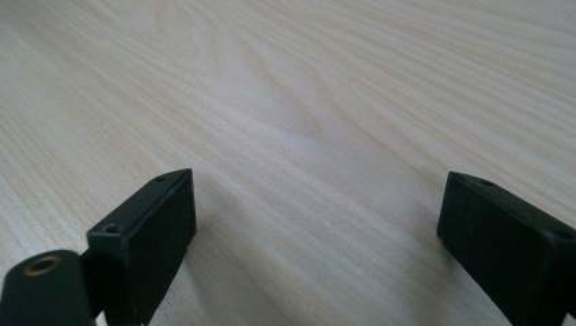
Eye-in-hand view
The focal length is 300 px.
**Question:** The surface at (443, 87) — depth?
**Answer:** Approximately 13 cm

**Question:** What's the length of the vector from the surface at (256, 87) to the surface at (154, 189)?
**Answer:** Approximately 8 cm

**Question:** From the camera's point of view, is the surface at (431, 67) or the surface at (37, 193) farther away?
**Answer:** The surface at (431, 67)

